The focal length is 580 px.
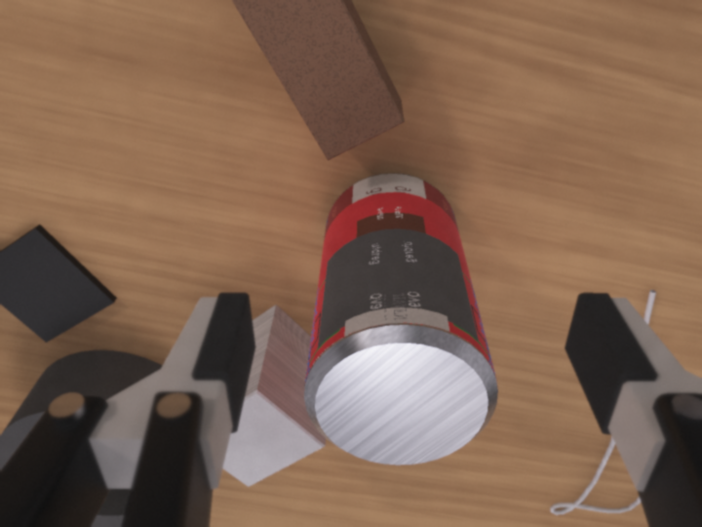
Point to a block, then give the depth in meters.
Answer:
[274, 403], 0.274 meters

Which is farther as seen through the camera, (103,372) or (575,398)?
(575,398)

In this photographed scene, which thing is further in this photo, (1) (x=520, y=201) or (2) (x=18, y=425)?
(2) (x=18, y=425)

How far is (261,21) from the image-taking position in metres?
0.215

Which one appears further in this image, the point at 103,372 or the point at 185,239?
the point at 103,372

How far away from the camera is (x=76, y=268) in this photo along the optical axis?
0.310m

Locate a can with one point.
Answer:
(397, 328)

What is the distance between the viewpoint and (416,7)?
0.785 ft

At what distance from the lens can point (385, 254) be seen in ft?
0.706

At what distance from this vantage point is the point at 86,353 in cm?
34.6

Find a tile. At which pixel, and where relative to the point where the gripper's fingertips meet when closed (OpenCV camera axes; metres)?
(48,285), offset (-0.177, 0.001, 0.207)

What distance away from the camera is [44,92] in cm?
26.3

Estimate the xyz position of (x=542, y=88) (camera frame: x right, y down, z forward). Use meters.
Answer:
(0.085, -0.077, 0.256)

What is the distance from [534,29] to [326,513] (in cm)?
35.4

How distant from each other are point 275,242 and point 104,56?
0.116m

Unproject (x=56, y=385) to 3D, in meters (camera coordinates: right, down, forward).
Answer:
(-0.166, 0.069, 0.326)

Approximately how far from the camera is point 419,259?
0.213 m

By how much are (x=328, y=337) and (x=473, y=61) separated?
14.0cm

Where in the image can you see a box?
(326, 68)

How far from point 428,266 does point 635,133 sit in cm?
13.1

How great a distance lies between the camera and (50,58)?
25.5 centimetres
